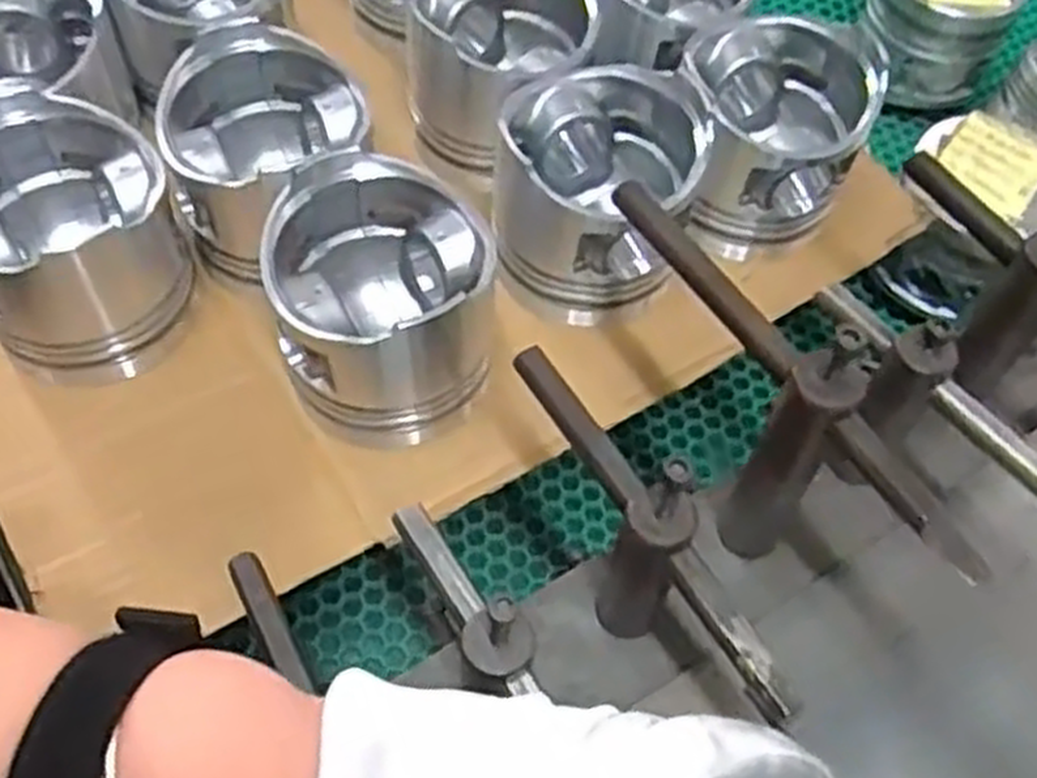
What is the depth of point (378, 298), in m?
0.387
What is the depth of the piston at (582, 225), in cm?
47.1
